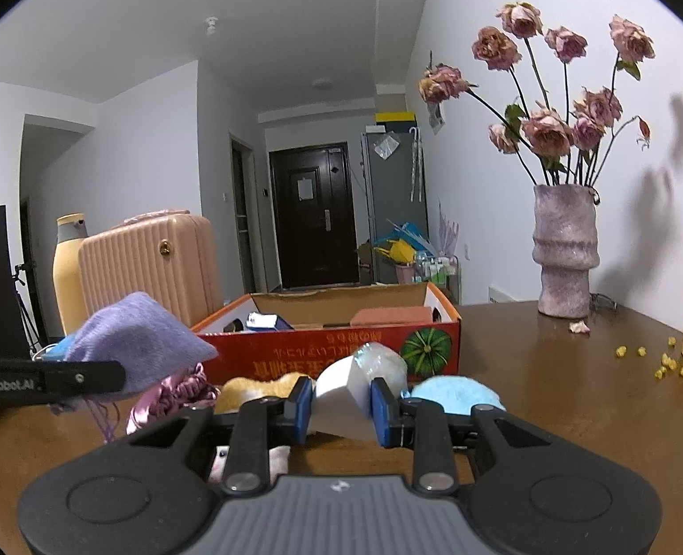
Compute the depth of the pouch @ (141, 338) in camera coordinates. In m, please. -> It's roughly 0.182 m from the lens.
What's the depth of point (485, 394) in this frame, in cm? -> Looks like 24.8 cm.
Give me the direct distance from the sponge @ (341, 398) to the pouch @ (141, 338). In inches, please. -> approx 5.6 in
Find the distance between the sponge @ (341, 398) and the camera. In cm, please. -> It's 12.2 cm away.
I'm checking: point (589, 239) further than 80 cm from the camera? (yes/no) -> No.
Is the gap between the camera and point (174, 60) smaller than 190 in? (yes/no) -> Yes.
